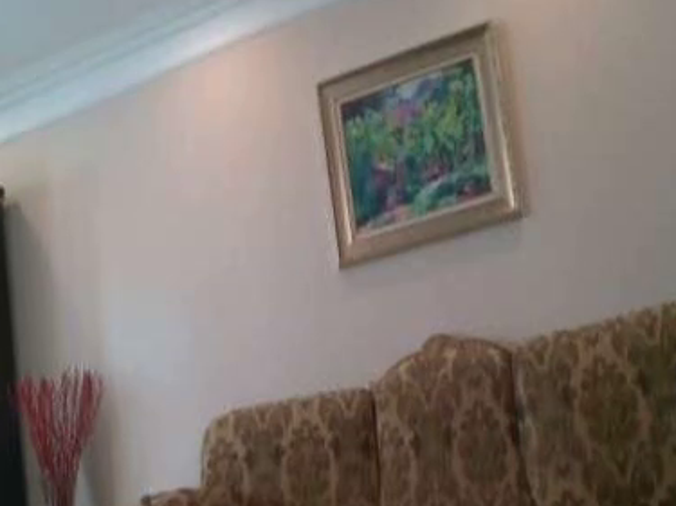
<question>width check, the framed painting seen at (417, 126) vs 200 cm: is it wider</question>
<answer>nope</answer>
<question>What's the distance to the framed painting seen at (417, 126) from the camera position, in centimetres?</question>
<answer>259</answer>
